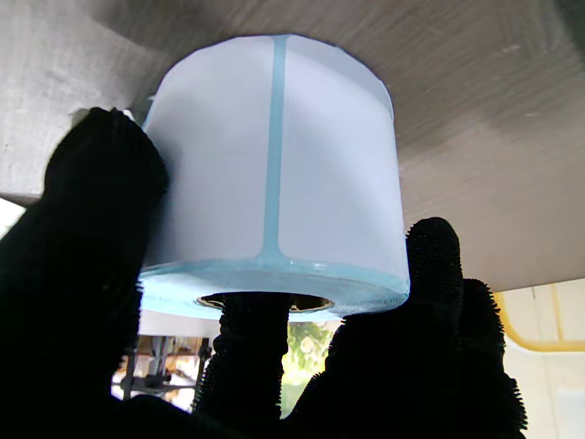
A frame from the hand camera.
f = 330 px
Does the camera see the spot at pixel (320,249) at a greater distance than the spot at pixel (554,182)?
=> No.
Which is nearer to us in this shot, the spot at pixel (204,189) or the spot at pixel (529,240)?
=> The spot at pixel (204,189).
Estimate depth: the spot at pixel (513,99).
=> 10.3 cm.
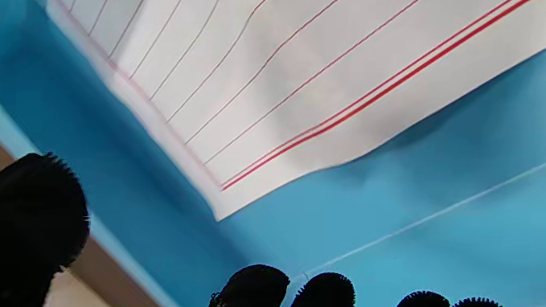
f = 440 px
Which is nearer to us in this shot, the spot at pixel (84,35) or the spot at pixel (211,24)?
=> The spot at pixel (211,24).
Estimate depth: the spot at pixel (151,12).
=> 20.8 cm.
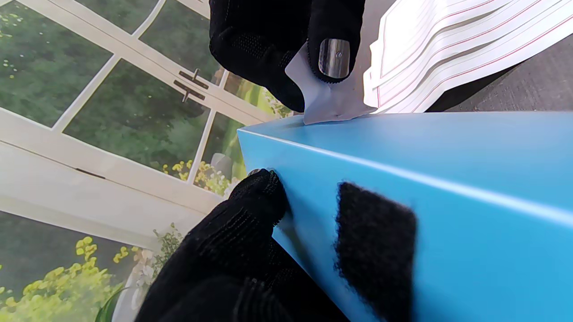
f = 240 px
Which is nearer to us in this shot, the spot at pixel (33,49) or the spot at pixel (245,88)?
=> The spot at pixel (33,49).
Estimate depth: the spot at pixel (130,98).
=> 45.8 cm.
